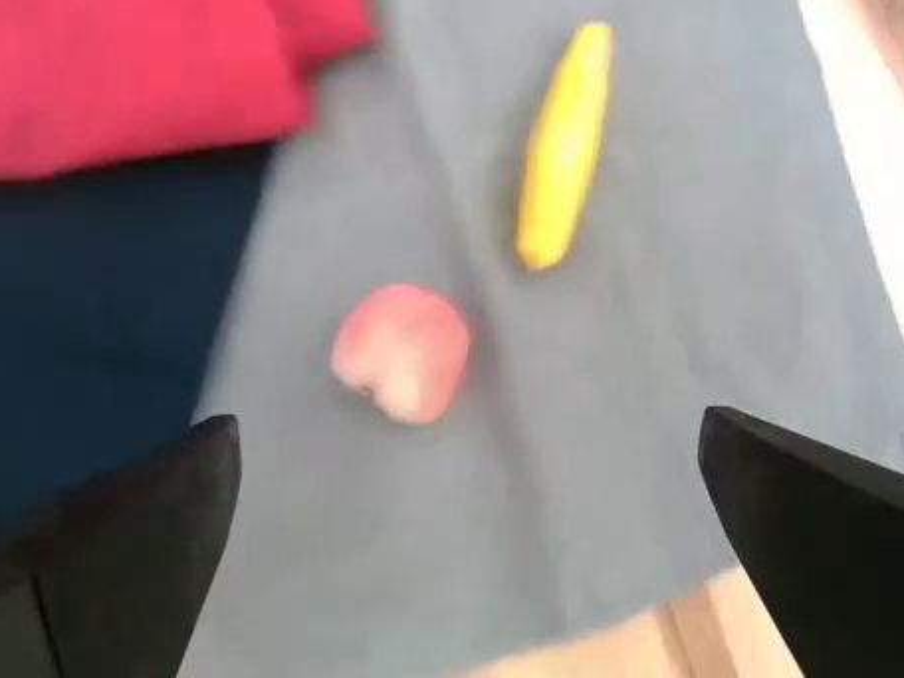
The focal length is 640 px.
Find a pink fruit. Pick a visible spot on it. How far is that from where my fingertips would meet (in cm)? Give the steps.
Where the fingertips would meet: at (468, 440), depth ≈ 11.0 cm
Pink fruit: at (401, 351), depth ≈ 14.9 cm
Ahead = object depth - fingertip depth = 14.9 - 11.0 = 3.9 cm
Right of the fingertips ≈ -1.2 cm
Down from the fingertips ≈ -1.3 cm
Distance = √(ahead² + right² + down²) = √(3.9² + (-1.2)² + (-1.3)²) = 4.3 cm
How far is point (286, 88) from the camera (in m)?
0.158
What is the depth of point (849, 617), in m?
0.075
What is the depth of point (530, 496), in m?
0.170
